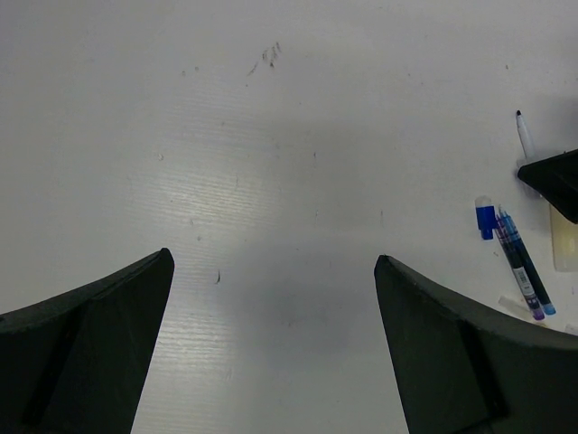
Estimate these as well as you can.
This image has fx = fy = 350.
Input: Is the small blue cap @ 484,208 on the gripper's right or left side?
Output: right
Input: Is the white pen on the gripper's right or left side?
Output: right
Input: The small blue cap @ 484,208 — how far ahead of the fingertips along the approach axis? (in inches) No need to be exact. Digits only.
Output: 6
